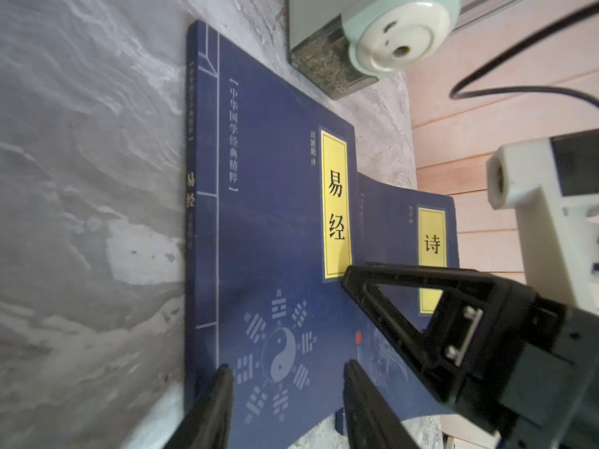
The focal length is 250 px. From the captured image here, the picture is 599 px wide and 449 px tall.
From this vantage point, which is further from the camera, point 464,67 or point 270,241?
point 464,67

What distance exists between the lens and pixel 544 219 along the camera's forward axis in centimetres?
12.7

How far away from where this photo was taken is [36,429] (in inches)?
2.47

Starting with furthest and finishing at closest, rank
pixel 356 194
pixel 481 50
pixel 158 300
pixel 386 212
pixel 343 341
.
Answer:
pixel 481 50 > pixel 386 212 > pixel 356 194 > pixel 343 341 > pixel 158 300

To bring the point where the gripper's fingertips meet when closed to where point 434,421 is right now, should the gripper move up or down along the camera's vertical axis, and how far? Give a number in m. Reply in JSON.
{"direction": "down", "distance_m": 0.245}

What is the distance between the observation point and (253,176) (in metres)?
0.119

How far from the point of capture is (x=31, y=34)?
68 mm

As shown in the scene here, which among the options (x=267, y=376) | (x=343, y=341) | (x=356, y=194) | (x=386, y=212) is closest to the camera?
(x=267, y=376)

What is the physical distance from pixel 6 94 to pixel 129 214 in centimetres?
4.0

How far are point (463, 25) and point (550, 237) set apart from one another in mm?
407

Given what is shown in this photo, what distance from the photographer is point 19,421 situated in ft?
0.198

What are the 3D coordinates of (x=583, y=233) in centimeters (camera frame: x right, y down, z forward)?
(12.6, 0.4, 11.7)

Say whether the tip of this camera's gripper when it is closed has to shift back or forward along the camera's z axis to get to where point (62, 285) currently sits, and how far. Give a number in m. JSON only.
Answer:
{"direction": "back", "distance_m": 0.025}

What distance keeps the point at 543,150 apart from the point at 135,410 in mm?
202

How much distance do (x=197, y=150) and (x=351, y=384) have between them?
9.7cm

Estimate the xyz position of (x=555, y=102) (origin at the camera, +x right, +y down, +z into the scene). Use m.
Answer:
(0.350, -0.157, 0.364)

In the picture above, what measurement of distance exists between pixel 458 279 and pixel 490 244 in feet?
1.242

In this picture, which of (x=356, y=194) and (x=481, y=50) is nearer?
(x=356, y=194)

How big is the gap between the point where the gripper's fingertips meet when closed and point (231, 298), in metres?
0.035

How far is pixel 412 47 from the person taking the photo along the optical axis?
13.4 cm

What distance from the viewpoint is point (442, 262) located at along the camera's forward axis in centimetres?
25.3

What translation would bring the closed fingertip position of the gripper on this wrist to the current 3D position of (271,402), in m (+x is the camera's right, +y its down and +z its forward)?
(-0.009, 0.025, 0.021)

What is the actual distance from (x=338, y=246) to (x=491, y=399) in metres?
0.099

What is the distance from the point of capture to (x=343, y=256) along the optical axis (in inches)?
6.66

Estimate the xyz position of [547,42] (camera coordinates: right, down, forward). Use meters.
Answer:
(0.331, -0.227, 0.356)

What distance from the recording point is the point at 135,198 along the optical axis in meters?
0.086
